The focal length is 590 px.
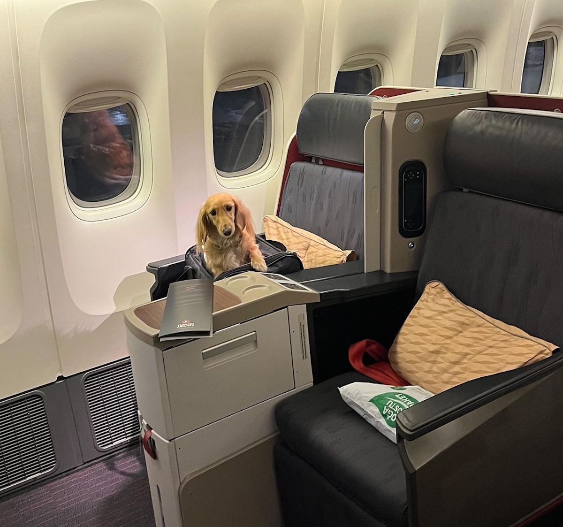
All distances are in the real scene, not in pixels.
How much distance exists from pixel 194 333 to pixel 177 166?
1.61 metres

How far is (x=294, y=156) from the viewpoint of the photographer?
3.18 m

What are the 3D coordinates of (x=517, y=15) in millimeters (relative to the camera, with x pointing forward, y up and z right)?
(4723, 1979, 1884)

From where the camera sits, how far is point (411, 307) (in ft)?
7.72

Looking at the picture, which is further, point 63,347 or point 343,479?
point 63,347

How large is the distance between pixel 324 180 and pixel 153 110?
3.07 ft

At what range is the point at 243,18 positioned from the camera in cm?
301

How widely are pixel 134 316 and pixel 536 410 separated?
123 cm

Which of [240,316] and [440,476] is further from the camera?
[240,316]

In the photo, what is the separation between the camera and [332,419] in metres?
1.89

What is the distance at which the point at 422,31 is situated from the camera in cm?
396

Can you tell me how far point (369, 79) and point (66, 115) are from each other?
88.1 inches

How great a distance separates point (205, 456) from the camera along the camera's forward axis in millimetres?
1939

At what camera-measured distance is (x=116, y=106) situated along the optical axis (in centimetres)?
302

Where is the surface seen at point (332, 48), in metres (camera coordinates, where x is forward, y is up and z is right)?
(3.42, 1.24, 0.30)

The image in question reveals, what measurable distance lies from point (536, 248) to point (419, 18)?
2.56 m

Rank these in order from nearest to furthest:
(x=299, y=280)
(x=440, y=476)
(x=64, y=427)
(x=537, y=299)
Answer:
(x=440, y=476), (x=537, y=299), (x=299, y=280), (x=64, y=427)

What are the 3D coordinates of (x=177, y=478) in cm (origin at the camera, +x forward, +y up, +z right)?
(191, -69, -33)

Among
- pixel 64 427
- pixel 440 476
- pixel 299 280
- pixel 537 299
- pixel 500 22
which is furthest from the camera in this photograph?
pixel 500 22

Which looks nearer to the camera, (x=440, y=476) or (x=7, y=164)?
(x=440, y=476)

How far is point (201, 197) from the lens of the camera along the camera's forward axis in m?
3.27

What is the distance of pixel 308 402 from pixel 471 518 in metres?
0.63

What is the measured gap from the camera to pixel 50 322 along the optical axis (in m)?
2.83
